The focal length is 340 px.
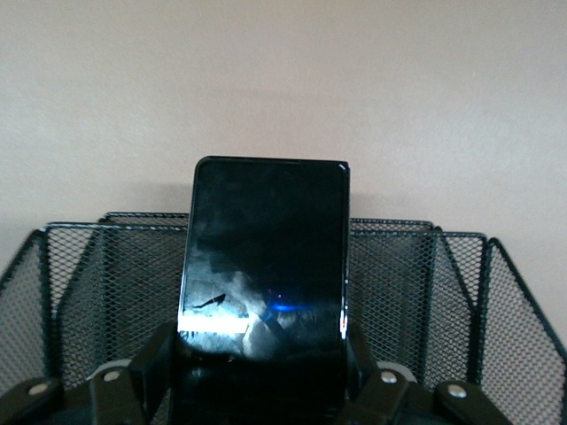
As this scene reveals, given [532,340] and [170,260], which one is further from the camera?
[170,260]

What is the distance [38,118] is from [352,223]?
0.756ft

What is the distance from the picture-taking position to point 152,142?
0.239 m

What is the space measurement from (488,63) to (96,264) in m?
0.322

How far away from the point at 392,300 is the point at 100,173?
0.234m

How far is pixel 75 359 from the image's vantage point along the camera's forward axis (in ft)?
0.662

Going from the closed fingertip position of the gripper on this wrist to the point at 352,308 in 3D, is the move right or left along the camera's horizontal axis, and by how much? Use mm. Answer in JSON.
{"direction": "right", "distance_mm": 62}

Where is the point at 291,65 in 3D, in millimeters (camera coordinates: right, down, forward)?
(4, -106, 246)

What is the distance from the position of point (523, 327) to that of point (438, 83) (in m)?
0.180

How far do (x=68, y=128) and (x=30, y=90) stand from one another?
3.4cm

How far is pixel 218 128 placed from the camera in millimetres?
244

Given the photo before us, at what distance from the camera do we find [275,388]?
13.8cm

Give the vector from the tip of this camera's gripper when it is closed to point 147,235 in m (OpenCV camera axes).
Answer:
(-0.087, -0.044, 0.079)

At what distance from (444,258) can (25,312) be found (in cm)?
25.1

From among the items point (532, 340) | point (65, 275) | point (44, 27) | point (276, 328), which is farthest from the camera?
point (44, 27)

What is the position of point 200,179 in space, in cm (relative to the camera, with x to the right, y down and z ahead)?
(-3.8, -1.5, 15.2)

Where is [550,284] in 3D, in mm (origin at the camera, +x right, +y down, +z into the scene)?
(220, 59, 282)

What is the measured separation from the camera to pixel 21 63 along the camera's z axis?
226 mm

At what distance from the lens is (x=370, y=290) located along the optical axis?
262 mm

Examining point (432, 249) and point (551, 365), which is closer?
point (551, 365)

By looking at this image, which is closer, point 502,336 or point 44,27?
point 502,336

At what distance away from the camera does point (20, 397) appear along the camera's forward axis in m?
0.098

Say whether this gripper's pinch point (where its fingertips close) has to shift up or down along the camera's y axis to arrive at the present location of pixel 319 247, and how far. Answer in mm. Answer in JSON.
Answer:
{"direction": "up", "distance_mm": 45}

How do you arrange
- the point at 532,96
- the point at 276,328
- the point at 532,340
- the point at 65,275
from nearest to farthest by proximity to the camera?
the point at 276,328 → the point at 532,340 → the point at 65,275 → the point at 532,96

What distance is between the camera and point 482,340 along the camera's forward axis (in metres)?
0.196

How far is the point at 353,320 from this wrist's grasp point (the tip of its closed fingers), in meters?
0.119

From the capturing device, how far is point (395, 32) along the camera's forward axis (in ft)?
0.825
